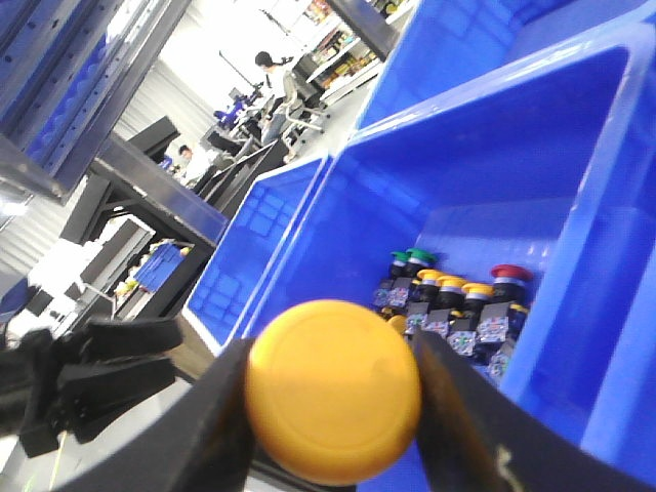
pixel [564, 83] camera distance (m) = 0.355
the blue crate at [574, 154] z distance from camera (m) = 0.427
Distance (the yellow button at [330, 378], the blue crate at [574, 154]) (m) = 0.397
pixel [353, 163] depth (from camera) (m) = 0.663
